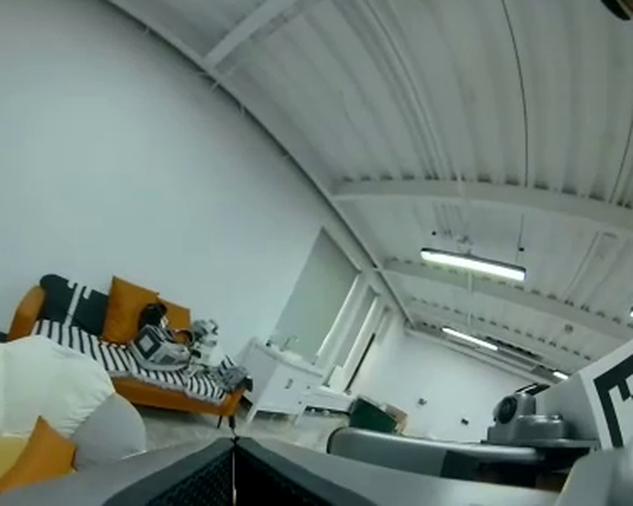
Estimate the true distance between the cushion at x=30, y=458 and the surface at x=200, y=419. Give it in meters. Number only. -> 1.66
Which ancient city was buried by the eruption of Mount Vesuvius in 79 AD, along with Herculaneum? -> Pompeii was buried by that eruption.
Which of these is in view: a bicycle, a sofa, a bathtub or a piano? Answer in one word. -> Sofa
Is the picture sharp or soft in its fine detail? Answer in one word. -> Soft
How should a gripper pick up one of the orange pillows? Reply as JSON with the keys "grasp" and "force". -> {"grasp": "pinch a corner or edge", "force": "gentle"}
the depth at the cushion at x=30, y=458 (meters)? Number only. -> 0.25
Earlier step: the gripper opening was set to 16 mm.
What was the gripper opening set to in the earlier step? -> The gripper opening was set to 16 mm.
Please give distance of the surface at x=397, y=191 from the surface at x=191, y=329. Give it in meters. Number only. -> 2.40
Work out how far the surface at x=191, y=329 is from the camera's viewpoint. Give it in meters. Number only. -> 1.94
